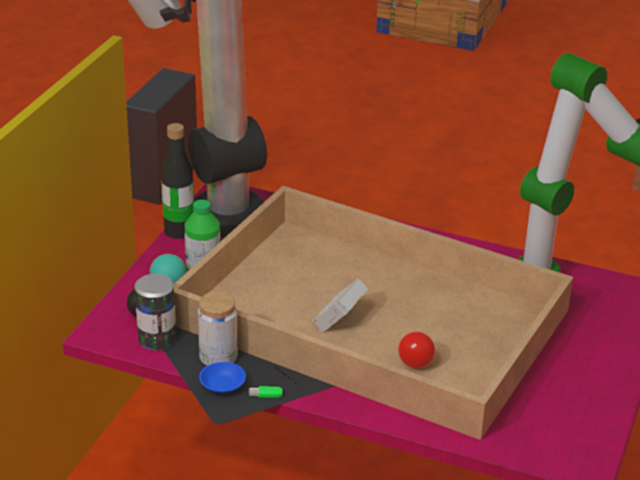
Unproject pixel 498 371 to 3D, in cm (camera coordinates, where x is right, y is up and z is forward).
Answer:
(30.5, -22.5, 237.3)

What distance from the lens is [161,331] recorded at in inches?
93.58

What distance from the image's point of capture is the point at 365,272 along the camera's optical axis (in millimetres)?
2605

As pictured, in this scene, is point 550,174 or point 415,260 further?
point 415,260

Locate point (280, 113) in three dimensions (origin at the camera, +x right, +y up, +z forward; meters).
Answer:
(-0.125, 0.400, 4.392)

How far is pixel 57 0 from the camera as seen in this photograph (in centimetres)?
505.3

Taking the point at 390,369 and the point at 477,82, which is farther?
the point at 477,82

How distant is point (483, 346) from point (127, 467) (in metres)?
0.994

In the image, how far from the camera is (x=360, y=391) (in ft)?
7.591

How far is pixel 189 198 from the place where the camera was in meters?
2.651

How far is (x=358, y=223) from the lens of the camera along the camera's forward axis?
8.702 ft

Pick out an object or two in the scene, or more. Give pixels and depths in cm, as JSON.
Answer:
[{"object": "ball", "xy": [169, 267], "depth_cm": 250.9}, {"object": "bottle", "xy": [176, 184], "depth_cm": 262.0}]

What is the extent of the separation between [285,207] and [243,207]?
0.272 feet

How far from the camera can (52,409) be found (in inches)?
113.29

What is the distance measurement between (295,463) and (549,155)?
1.012 meters

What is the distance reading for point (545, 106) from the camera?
447.1 centimetres

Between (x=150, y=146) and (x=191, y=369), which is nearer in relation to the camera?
(x=191, y=369)

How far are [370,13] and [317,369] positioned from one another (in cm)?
288.3
